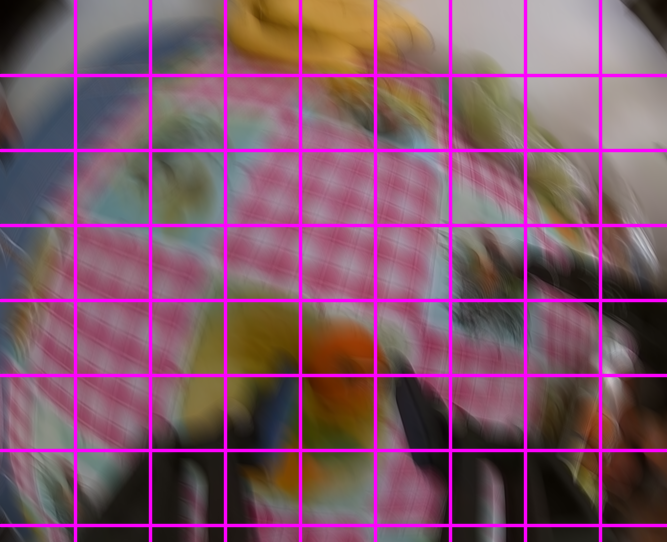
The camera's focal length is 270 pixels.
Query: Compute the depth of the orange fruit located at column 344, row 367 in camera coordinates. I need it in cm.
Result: 10.4
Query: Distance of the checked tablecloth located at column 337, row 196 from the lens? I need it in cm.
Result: 16.7
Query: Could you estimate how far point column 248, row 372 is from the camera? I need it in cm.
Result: 12.3
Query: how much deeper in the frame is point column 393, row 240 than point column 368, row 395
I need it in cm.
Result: 5.8
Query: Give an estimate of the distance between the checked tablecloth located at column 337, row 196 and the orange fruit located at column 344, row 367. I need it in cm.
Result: 10.7
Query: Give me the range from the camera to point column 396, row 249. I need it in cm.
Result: 16.4
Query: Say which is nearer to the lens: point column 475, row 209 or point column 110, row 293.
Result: point column 110, row 293
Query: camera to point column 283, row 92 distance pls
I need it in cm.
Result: 19.6
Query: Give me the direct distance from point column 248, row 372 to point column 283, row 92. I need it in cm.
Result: 22.1
